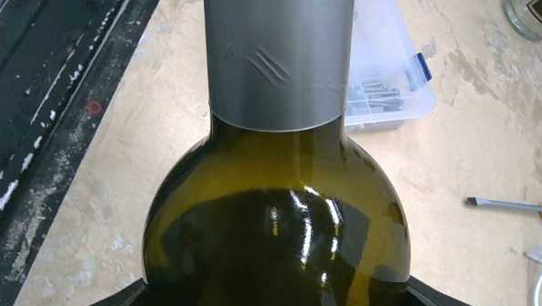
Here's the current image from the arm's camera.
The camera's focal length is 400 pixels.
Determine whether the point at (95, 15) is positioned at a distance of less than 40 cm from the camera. Yes.
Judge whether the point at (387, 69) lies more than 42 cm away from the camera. No.
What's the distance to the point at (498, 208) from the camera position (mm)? 370 mm.
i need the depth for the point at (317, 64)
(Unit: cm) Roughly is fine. 7 cm.
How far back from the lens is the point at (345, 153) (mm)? 89 mm.
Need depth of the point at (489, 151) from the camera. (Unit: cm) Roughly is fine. 40 cm.
